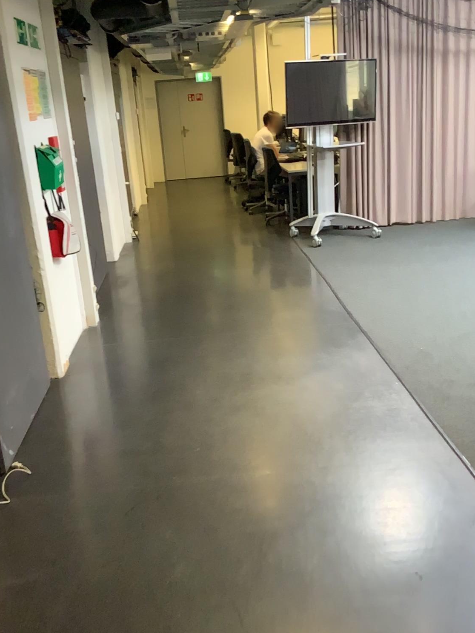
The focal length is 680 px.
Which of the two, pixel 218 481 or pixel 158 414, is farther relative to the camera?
pixel 158 414

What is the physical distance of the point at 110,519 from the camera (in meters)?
2.69

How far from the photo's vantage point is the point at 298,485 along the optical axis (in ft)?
9.32

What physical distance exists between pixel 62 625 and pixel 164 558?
0.42m

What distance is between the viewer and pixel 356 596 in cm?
220

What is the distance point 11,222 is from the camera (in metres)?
3.50

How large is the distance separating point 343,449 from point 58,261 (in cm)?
230

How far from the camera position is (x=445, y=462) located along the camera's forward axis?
293 centimetres

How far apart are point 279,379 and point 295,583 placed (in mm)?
1726

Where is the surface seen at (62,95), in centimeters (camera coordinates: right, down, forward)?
(-121, -153, 468)

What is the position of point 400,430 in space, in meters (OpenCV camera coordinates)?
(0.78, 0.54, 3.23)

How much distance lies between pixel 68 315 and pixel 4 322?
122cm

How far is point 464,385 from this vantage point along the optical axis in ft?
11.9

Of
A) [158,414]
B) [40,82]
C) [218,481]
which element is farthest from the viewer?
[40,82]

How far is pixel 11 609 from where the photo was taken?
2.26 metres

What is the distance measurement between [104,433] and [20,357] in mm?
568

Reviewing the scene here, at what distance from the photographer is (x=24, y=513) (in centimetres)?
279

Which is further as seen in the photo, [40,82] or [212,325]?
[212,325]

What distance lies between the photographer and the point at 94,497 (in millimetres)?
2853

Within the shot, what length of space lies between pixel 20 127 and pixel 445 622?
3203 mm

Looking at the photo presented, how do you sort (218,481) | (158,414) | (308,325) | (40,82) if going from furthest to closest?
1. (308,325)
2. (40,82)
3. (158,414)
4. (218,481)

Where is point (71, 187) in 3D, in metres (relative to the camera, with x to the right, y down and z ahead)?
(-1.16, -0.90, 4.76)
